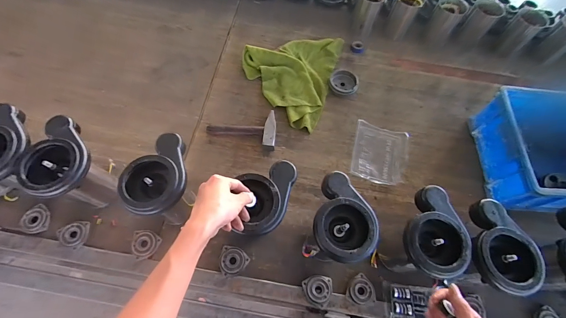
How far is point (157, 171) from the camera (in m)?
0.530
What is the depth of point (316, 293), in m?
0.613
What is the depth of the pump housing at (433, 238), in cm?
54.1
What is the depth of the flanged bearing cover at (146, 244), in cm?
64.9
